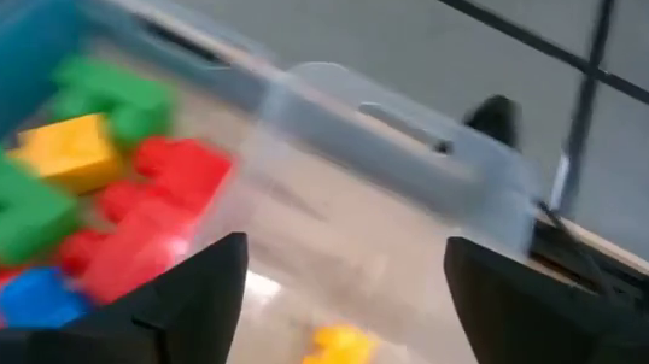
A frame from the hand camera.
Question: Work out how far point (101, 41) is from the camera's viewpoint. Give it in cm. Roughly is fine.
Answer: 25cm.

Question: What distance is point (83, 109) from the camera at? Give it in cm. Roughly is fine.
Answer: 22cm.

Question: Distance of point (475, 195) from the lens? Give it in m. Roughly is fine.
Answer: 0.25m.

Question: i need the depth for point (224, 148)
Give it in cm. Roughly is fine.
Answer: 26cm.

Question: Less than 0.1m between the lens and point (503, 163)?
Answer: No.

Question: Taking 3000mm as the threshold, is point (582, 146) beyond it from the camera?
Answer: No.

